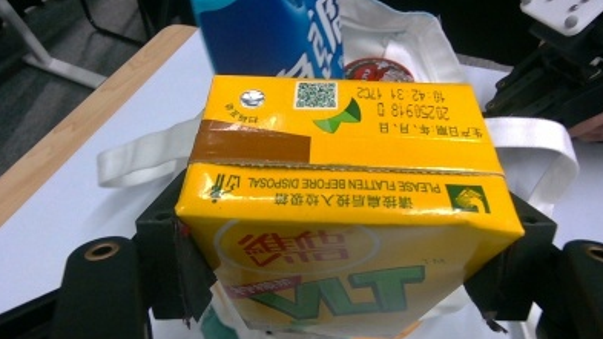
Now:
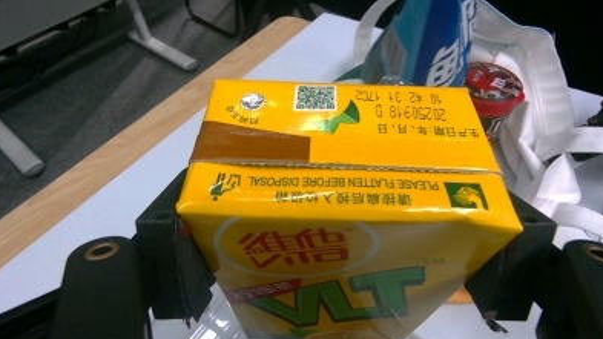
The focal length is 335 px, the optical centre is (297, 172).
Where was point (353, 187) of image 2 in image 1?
moved
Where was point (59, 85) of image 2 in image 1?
out of view
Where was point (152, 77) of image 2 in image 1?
[61, 104]
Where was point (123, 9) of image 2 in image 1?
[12, 31]
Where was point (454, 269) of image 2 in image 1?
on the gripper
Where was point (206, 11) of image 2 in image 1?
[112, 21]
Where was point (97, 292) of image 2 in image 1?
on the gripper
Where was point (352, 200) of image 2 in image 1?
moved
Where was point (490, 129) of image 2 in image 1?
hidden
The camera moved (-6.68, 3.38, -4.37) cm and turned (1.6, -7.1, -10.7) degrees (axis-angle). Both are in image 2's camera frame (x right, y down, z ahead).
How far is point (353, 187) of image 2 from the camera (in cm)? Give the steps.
Same point in image 1: it moved, so can't triangulate
Depth ≈ 6.8 cm
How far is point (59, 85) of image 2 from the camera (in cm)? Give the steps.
Same point in image 1: out of view, so can't triangulate
Depth ≈ 152.1 cm
